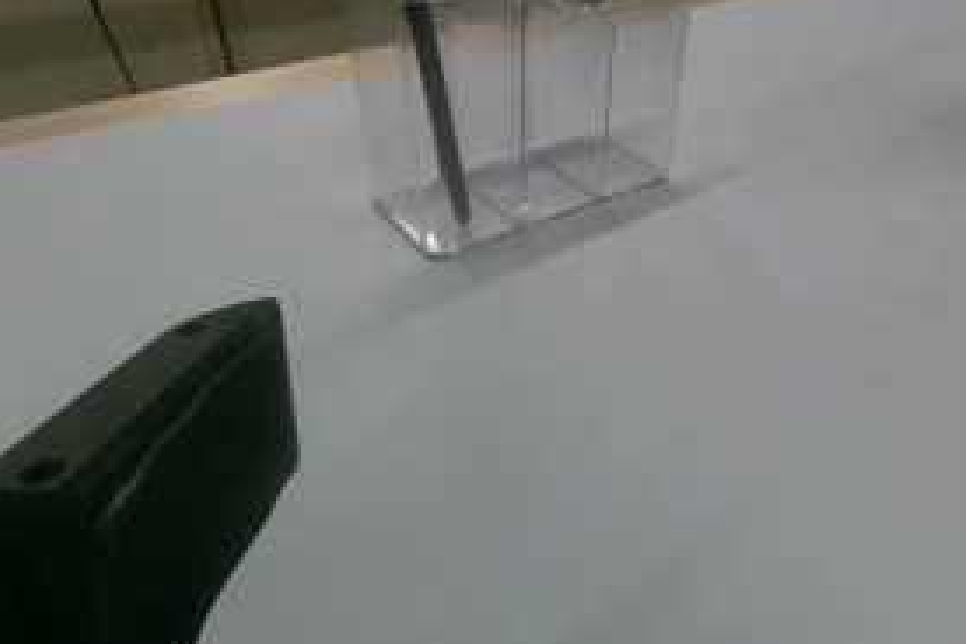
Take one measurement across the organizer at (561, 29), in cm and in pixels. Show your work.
Physical size ≈ 13.3 cm
Opposite edges: (362, 112), (682, 72)
Size in pixels = √((682 - 362)² + (112 - 72)²) = 322 px
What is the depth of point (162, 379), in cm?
7.2
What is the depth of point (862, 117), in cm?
42.4
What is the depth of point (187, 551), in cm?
6.9
